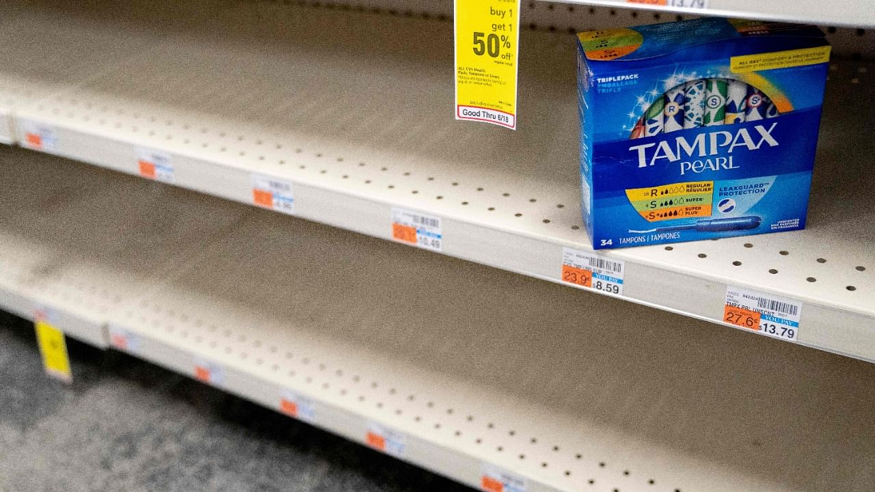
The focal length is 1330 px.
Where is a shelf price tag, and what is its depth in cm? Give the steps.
Position in the image: (762, 313)
Endpoints: (727, 302), (798, 323)
Apparent size = √((798 - 727)² + (323 - 302)²) = 74 px
Physical size ≈ 5.2 cm
Distance from the camera = focal length × physical size / apparent size = 1330 × 5.2 / 74 = 93.5 cm
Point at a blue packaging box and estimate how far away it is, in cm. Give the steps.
Position in the image: (698, 130)
Endpoints: (581, 180), (826, 74)
Apparent size = √((826 - 581)² + (180 - 74)²) = 267 px
Physical size ≈ 18.5 cm
Distance from the camera = focal length × physical size / apparent size = 1330 × 18.5 / 267 = 92.2 cm
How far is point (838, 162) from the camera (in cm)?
105.0
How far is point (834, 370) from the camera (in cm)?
121.1
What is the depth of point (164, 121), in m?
1.240
